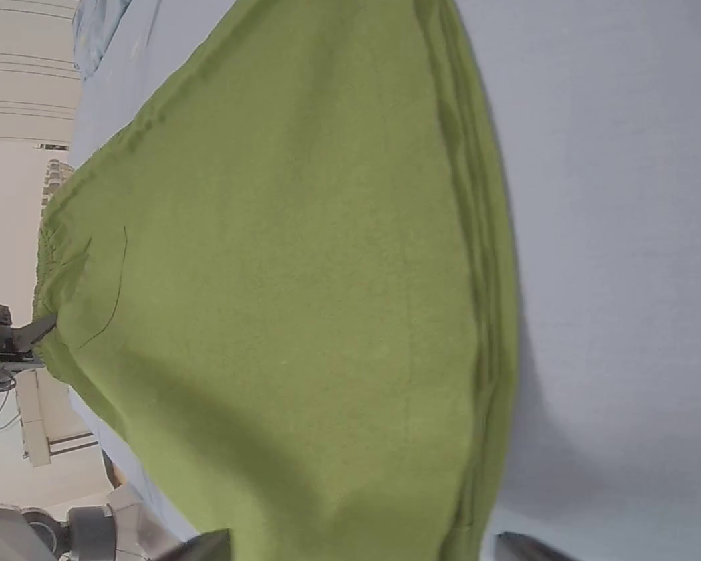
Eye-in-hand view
Input: How much distance separates the camera from pixel (554, 543)? Measure in inches. Leave out the unit.
Output: 2.6
Input: How much distance separates the camera from pixel (575, 326)? Measure in inches. Leave out the unit.
Output: 2.9
Input: How much distance separates the camera from pixel (422, 245)? Measure in inches. Leave out the unit.
Output: 4.0
Input: How much distance separates the camera from pixel (166, 190)? Measure in inches. Leave out the unit.
Output: 8.9
Input: How much distance separates the camera from pixel (671, 369)? Measure in inches. Leave out the unit.
Output: 2.3
